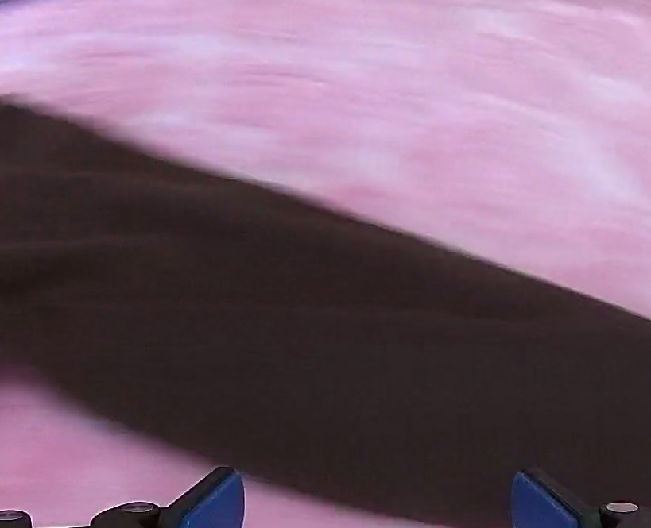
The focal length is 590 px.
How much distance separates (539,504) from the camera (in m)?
0.108

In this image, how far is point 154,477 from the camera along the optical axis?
223 mm

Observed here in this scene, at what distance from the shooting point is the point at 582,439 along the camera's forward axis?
0.221 m

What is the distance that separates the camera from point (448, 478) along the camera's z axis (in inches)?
8.95

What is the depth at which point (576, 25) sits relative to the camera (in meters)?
0.512

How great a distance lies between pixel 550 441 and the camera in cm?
22.4

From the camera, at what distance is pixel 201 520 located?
0.336ft
